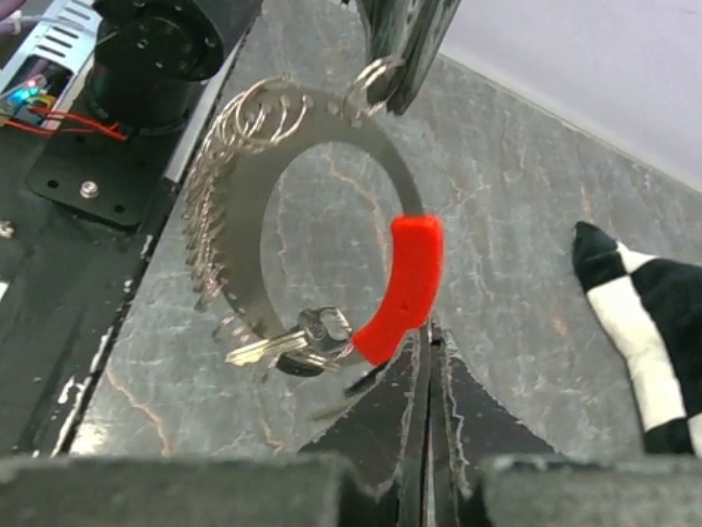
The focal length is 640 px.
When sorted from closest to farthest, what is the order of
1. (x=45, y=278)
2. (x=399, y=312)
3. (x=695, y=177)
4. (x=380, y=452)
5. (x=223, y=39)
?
(x=380, y=452), (x=399, y=312), (x=223, y=39), (x=45, y=278), (x=695, y=177)

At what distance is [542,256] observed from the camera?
23.07 inches

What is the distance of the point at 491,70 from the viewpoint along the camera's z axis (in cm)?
71.2

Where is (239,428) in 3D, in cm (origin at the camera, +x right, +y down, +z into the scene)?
(-6.7, 10.1, 40.6)

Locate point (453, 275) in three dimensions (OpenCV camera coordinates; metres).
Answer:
(0.087, 0.010, 0.532)

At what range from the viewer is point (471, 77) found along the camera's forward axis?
0.671 metres

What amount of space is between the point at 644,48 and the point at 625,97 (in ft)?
0.236

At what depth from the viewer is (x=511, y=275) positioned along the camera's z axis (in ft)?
1.833

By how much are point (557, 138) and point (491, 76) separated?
4.05 inches

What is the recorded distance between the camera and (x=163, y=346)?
413 millimetres

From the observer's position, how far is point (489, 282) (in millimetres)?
544

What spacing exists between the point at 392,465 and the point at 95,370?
354 mm

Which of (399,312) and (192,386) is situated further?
(192,386)

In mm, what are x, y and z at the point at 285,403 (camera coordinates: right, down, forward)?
(-41, 91, 425)

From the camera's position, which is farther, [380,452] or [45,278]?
[45,278]

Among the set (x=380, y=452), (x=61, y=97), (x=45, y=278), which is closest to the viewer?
(x=380, y=452)

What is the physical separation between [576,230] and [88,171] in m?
0.429

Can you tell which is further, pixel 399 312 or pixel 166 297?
pixel 166 297

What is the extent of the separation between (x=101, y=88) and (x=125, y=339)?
163mm

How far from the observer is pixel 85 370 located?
1.278 ft

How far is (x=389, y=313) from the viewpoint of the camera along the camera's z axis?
0.229 m

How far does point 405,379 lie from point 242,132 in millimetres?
125

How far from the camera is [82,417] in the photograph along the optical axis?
37.9 cm
